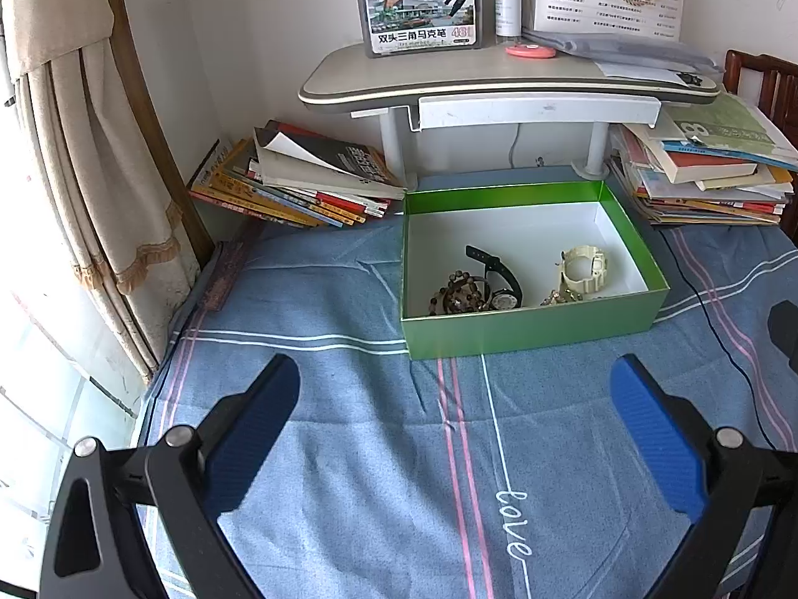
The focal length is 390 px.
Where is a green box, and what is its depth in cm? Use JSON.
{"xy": [523, 224], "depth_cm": 53.2}
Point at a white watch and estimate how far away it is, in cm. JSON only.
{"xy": [593, 283], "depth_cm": 43.1}
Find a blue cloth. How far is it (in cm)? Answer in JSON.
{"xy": [465, 500], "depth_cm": 28.1}
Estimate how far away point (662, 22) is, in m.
0.429
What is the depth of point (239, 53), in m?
0.496
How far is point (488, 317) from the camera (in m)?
0.351
